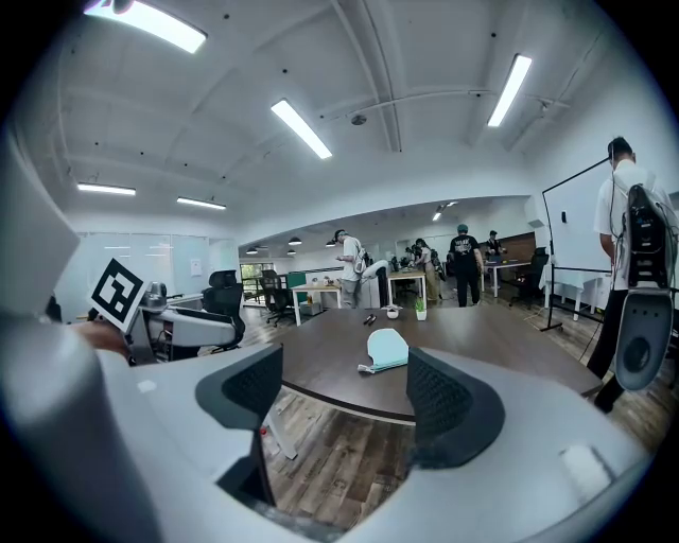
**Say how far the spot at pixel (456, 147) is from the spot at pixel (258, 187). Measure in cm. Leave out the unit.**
500

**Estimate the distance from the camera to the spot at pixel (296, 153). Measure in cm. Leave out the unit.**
298

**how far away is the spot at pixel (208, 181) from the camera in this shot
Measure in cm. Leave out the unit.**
316

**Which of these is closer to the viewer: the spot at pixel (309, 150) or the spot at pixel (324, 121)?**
spot at pixel (324, 121)

